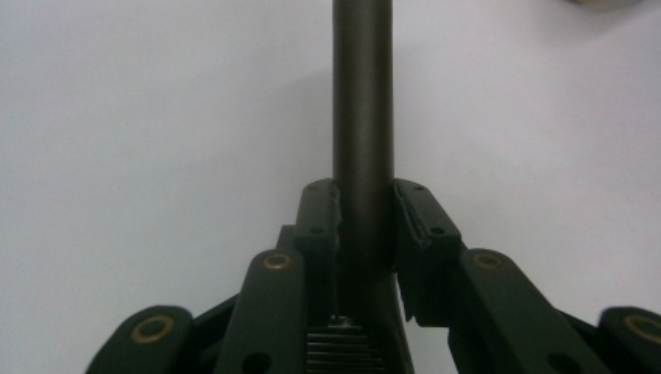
**Question:** In this image, is pixel (287, 189) over 30 centimetres away from the camera?
**Answer:** no

**Question:** Depth estimate for pixel (504, 194), please. (in centimetres) Tell me briefly.
**Answer:** Estimated at 16.1 centimetres.

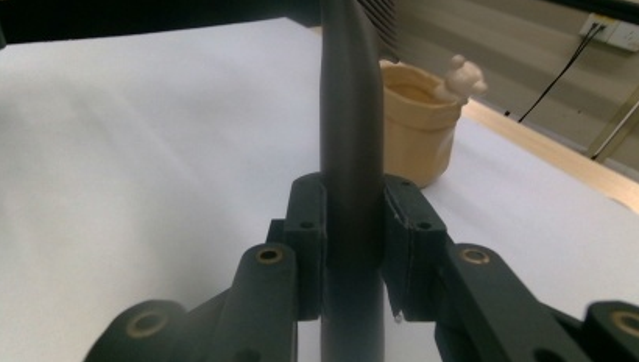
**Question:** In this image, is pixel (212, 83) over 50 centimetres away from the camera?
**Answer:** no

**Question:** Depth estimate for pixel (510, 280), please. (in centimetres) Tell me briefly.
**Answer:** Estimated at 6.1 centimetres.

